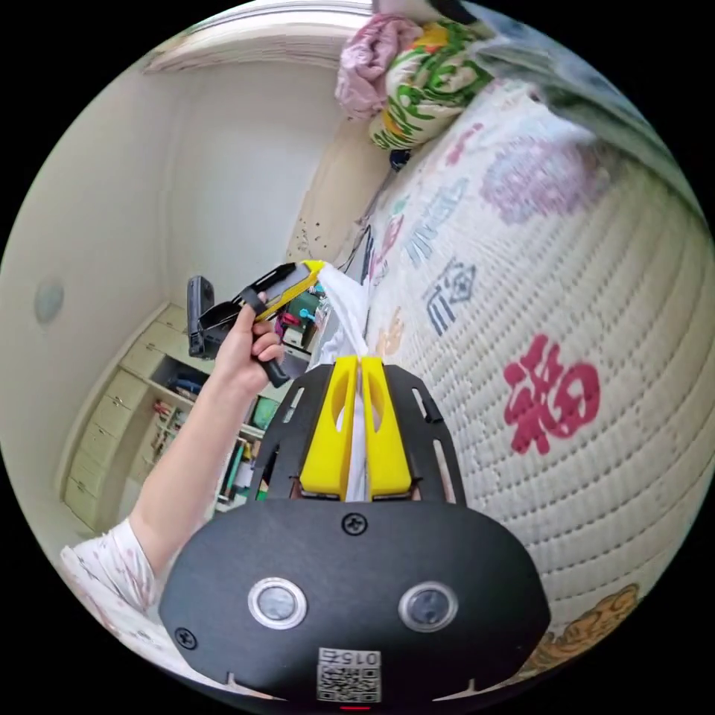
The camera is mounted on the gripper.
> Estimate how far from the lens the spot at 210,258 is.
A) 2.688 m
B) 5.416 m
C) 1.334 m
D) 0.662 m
A) 2.688 m
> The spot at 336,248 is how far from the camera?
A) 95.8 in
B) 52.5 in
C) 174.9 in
A) 95.8 in
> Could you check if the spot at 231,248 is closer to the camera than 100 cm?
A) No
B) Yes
A) No
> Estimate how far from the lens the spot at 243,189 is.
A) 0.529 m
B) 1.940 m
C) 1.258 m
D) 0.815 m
B) 1.940 m
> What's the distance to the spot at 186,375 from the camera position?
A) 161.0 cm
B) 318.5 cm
B) 318.5 cm
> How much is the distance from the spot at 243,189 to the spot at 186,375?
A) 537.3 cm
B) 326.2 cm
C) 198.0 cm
B) 326.2 cm
